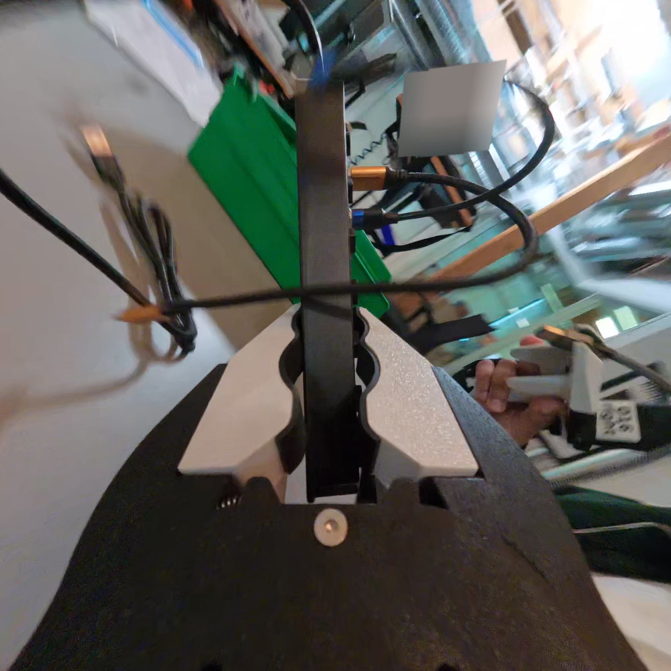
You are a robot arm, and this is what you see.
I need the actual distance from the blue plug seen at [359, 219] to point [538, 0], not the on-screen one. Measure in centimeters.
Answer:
about 493.7 cm
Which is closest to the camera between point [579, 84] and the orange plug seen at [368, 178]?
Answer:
the orange plug seen at [368, 178]
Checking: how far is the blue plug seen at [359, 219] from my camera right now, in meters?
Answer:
about 0.130 m
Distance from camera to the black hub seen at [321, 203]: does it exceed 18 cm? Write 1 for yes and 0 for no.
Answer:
0
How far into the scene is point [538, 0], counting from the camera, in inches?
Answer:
about 116.1 in
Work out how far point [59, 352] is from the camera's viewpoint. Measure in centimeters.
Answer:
about 13.1 cm
